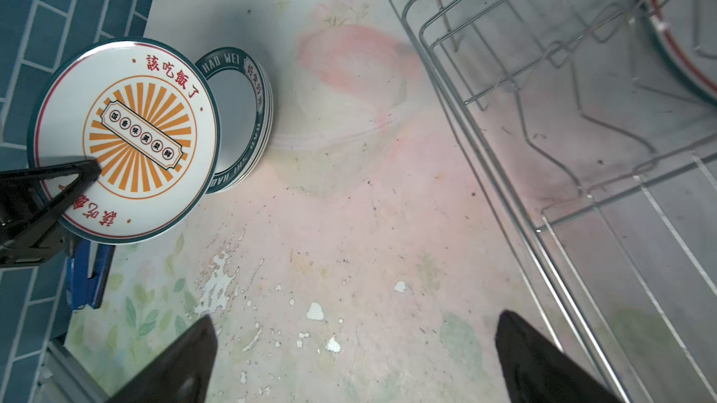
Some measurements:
The dish rack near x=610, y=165 or the plate near x=127, y=107: which one is nearer the fingertips?
[1] the dish rack
[2] the plate
-> [1] the dish rack
